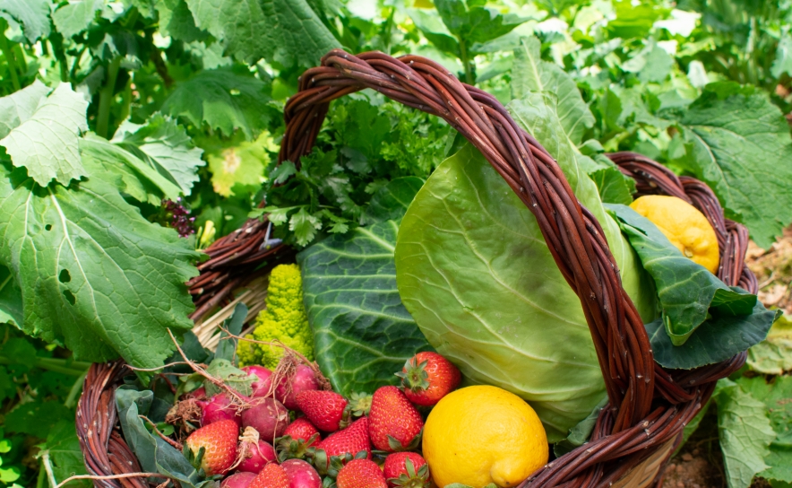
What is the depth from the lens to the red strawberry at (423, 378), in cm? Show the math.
Edge pixels: (405, 396), (450, 361)
True size across the view ≈ 3.7 cm
Size in pixels = √((450 − 405)² + (396 − 361)²) = 57 px
Focal length ≈ 1360 px
Depth = focal length × true size / size in pixels = 1360 × 3.7 / 57 = 88.3 cm
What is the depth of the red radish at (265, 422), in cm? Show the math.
Edge pixels: (245, 409), (282, 434)
True size across the view ≈ 3.0 cm
Size in pixels = √((282 − 245)² + (434 − 409)²) = 45 px
Depth = focal length × true size / size in pixels = 1360 × 3.0 / 45 = 90.7 cm
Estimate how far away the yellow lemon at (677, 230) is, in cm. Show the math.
Edge pixels: (634, 199), (716, 273)
True size across the view ≈ 7.8 cm
Size in pixels = √((716 − 634)² + (273 − 199)²) = 110 px
Depth = focal length × true size / size in pixels = 1360 × 7.8 / 110 = 96.4 cm
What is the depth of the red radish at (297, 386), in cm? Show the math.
Edge pixels: (280, 401), (313, 370)
True size across the view ≈ 3.1 cm
Size in pixels = √((313 − 280)² + (401 − 370)²) = 45 px
Depth = focal length × true size / size in pixels = 1360 × 3.1 / 45 = 93.7 cm
